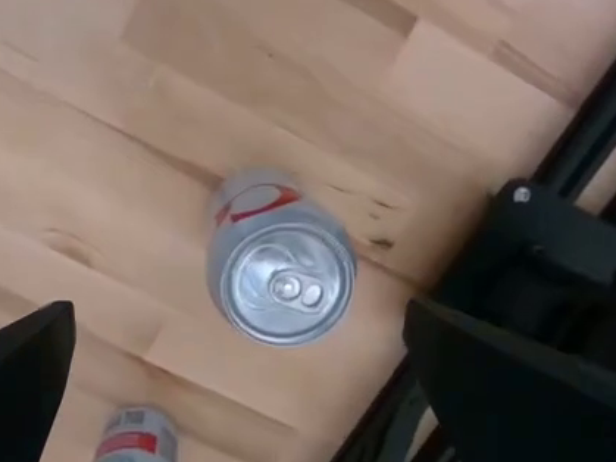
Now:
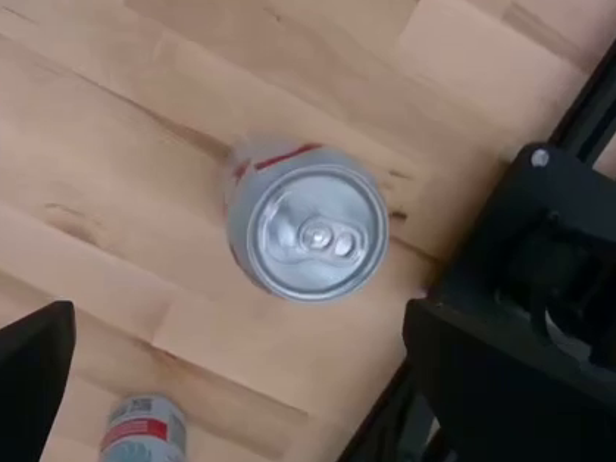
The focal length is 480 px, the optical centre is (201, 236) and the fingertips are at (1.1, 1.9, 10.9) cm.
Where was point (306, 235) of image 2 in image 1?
[276, 286]
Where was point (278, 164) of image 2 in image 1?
[253, 217]
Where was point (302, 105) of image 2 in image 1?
[291, 138]
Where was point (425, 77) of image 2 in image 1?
[413, 112]
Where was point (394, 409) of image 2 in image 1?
[375, 430]
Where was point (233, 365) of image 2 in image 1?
[222, 382]
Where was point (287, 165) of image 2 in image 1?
[261, 220]
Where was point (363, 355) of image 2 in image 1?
[347, 378]
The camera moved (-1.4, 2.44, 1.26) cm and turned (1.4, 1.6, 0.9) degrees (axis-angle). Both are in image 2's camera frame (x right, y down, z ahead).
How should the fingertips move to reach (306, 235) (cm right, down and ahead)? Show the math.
Match in image 1: (276, 286)
Lens distortion: small
With the camera's turn undone = (276, 286) rotated by (-1.4, -1.6, -0.9) degrees = (263, 297)
Shift in y = 297 − 235 = 62 px
Pixels from centre = 297 − 236 = 61 px
Depth = (focal length × move down − pixels from centre × move ahead) ÷ shift = (480 × 2.44 − 61 × 1.26) ÷ 62 = (1171.2 − 76.86) ÷ 62 = 1094.34 ÷ 62 = 17.7 cm
Right of the camera = (x − centre x) × depth ÷ focal length = (306 − 201) × 17.7 ÷ 480 = 3.9 cm
Down from the camera = (y − centre y) × depth ÷ focal length = (235 − 236) × 17.7 ÷ 480 = 0.0 cm
Offset = (right, down, depth) − fingertips = (3.9, 0.0, 17.7) − (1.1, 1.9, 10.9) = (2.8, -1.9, 6.8) cm
If I closed now, would that point be between the fingertips? no
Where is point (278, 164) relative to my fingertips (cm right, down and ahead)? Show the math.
Match in image 1: (253, 217)
Lens distortion: small
With the camera's turn undone = (253, 217) rotated by (-1.4, -1.6, -0.9) degrees = (239, 228)
Shift in y = 228 − 164 = 64 px
Pixels from centre = 228 − 236 = -8 px
Depth = (focal length × move down − pixels from centre × move ahead) ÷ shift = (480 × 2.44 − (-8) × 1.26) ÷ 64 = (1171.2 − (-10.08)) ÷ 64 = 1181.28 ÷ 64 = 18.5 cm
Right of the camera = (x − centre x) × depth ÷ focal length = (278 − 201) × 18.5 ÷ 480 = 3.0 cm
Down from the camera = (y − centre y) × depth ÷ focal length = (164 − 236) × 18.5 ÷ 480 = -2.8 cm
Offset = (right, down, depth) − fingertips = (3.0, -2.8, 18.5) − (1.1, 1.9, 10.9) = (1.9, -4.7, 7.6) cm
If I closed now, would that point be between the fingertips? no
